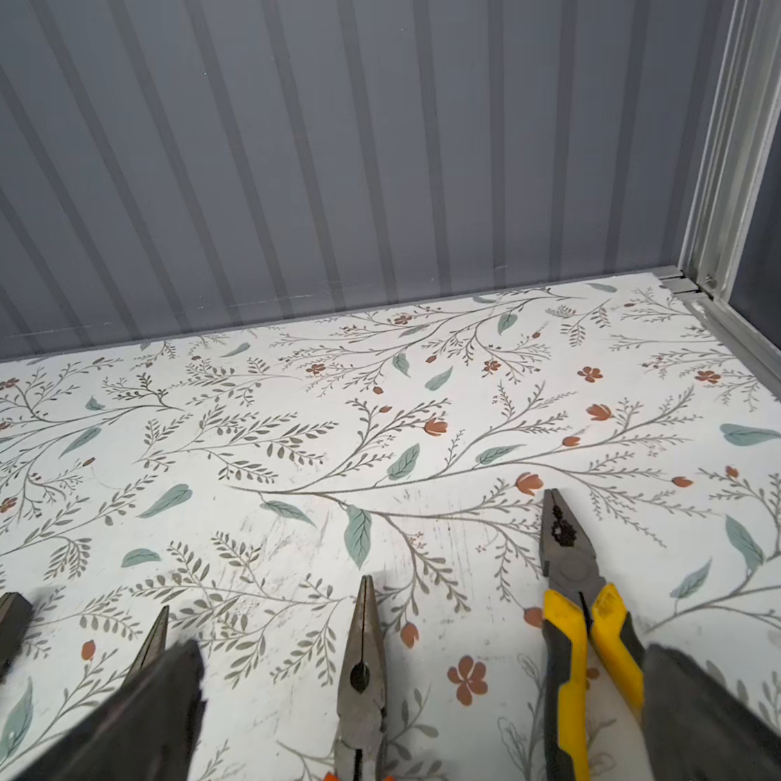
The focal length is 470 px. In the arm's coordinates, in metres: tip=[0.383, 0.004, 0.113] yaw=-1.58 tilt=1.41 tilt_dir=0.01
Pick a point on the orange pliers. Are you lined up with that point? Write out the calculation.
Orange pliers: at (360, 717)
Where the gripper would land if lowered vertically: below the picture
Error right in the picture ≈ -0.033 m
Error up in the picture ≈ 0.030 m
Picture right, in the arm's axes = (cos(yaw), sin(yaw)) = (cos(-1.58), sin(-1.58)) = (-0.009, -1.000)
Picture up, in the arm's axes = (-sin(yaw), cos(yaw)) = (1.000, -0.009)
Move = error right * picture right + error up * picture up = -0.033 * (-0.009, -1.000) + 0.030 * (1.000, -0.009) = (0.030, 0.033) m
Target = tip + move = (0.383, 0.004) + (0.030, 0.033) = (0.413, 0.037) m
Distance to move = sqrt(0.030^2 + 0.033^2) = 0.045 m
Lined up (within 0.02 m)? 0.045 >= 0.02, so no
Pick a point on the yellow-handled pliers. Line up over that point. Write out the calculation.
Yellow-handled pliers: at (587, 613)
Where the gripper would land if lowered vertically: below the picture
Error right in the picture ≈ 0.057 m
Error up in the picture ≈ 0.063 m
Picture right, in the arm's axes = (cos(yaw), sin(yaw)) = (cos(-1.58), sin(-1.58)) = (-0.009, -1.000)
Picture up, in the arm's axes = (-sin(yaw), cos(yaw)) = (1.000, -0.009)
Move = error right * picture right + error up * picture up = 0.057 * (-0.009, -1.000) + 0.063 * (1.000, -0.009) = (0.062, -0.058) m
Target = tip + move = (0.383, 0.004) + (0.062, -0.058) = (0.445, -0.054) m
Distance to move = sqrt(0.062^2 + (-0.058)^2) = 0.085 m
Lined up already (within 0.02 m)? 0.085 >= 0.02, so no
